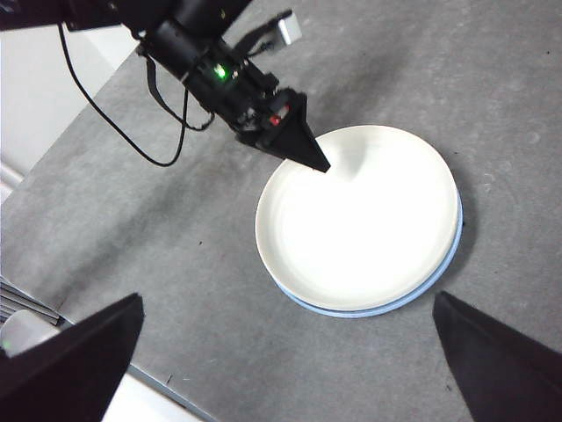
does the white plate seen at <359, 215> sit closer to the lens than the spot at <284, 99> does
no
The spot at <249, 190> is how far from the camera? No need to be exact.
about 508mm
Please report the distance between the lens and the blue plate seen at <450, 254>. No need to be exact.
about 348mm
What's the z-distance of the spot at <462, 380> from the camera? No need to be exact.
about 105mm
how about the spot at <176, 329>, is it farther than 200mm from the camera
yes
